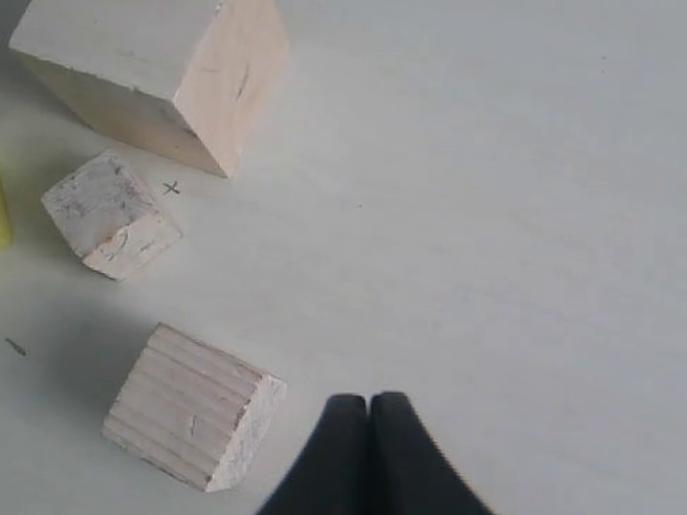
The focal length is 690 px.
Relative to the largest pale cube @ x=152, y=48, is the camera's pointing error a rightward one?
yes
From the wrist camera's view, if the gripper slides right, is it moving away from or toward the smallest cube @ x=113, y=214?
away from
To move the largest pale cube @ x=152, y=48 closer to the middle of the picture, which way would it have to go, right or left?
right
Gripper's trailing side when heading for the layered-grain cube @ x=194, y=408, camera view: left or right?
right
